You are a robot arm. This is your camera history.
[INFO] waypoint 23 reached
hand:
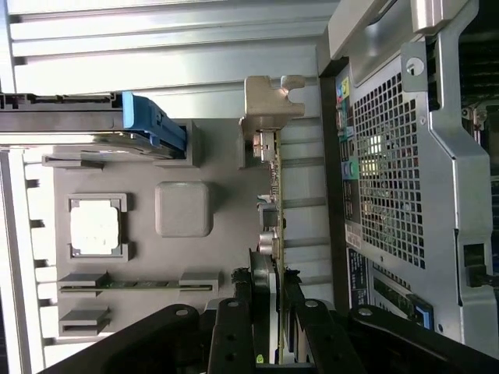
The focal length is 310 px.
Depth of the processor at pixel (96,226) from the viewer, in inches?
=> The depth of the processor at pixel (96,226) is 11.0 inches.
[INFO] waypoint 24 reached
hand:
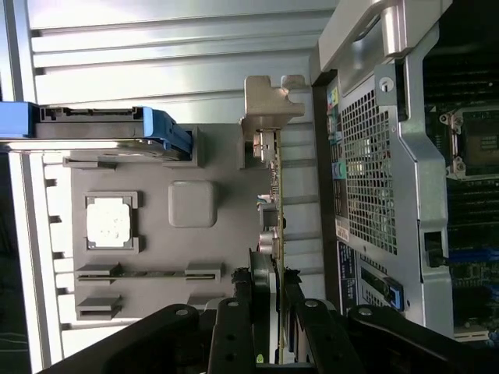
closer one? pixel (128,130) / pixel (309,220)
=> Of pixel (128,130) and pixel (309,220), nearest the camera position is pixel (128,130).
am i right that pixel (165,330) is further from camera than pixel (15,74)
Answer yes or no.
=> no
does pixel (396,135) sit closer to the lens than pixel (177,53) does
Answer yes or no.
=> yes
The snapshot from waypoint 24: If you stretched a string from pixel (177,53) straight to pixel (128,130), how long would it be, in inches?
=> Between pixel (177,53) and pixel (128,130), the distance is 7.4 inches.
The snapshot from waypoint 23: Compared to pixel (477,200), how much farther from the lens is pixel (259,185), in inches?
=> Compared with pixel (477,200), pixel (259,185) is farther from the lens by 6.4 inches.
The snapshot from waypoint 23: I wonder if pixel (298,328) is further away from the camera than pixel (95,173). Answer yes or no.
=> no
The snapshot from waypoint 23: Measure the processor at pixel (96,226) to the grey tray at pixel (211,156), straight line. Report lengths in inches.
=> Going straight from the processor at pixel (96,226) to the grey tray at pixel (211,156) covers 4.9 inches.
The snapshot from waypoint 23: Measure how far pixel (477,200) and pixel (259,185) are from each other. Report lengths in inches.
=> Pixel (477,200) and pixel (259,185) are 7.4 inches apart.
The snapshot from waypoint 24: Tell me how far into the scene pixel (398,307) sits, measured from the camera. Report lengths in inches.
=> Pixel (398,307) is at a depth of 7.5 inches.
